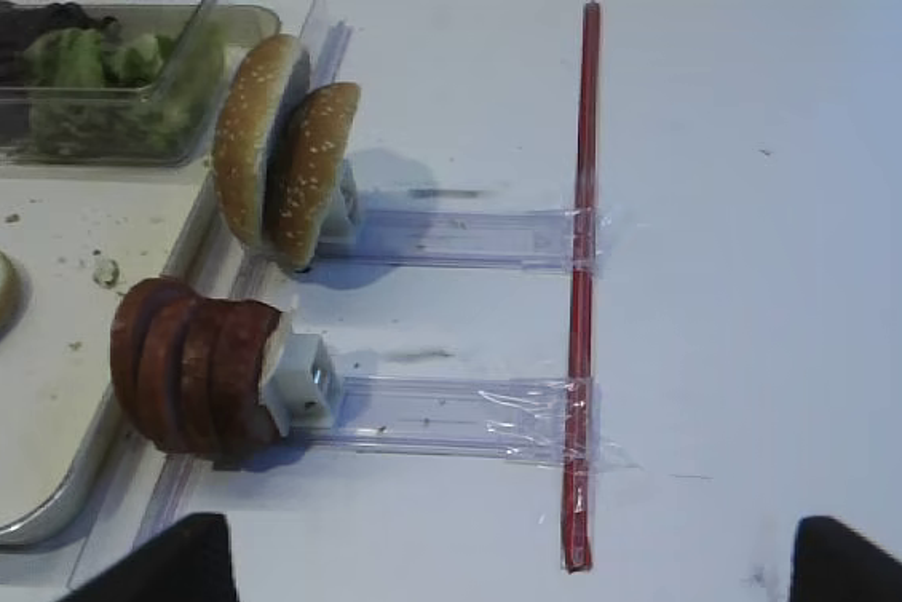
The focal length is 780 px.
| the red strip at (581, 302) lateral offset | right by 0.035 m |
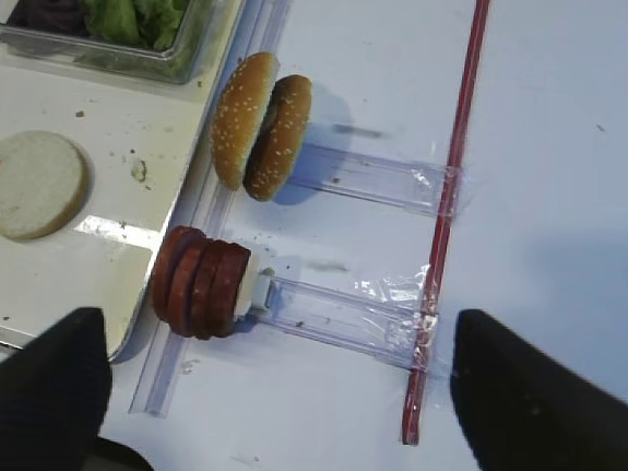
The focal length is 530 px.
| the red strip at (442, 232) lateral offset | right by 0.118 m |
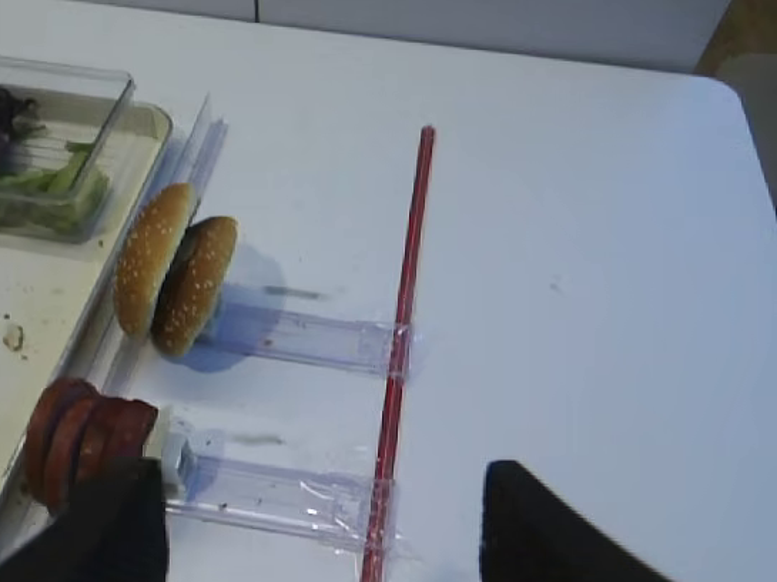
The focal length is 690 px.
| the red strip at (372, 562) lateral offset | right by 0.026 m |
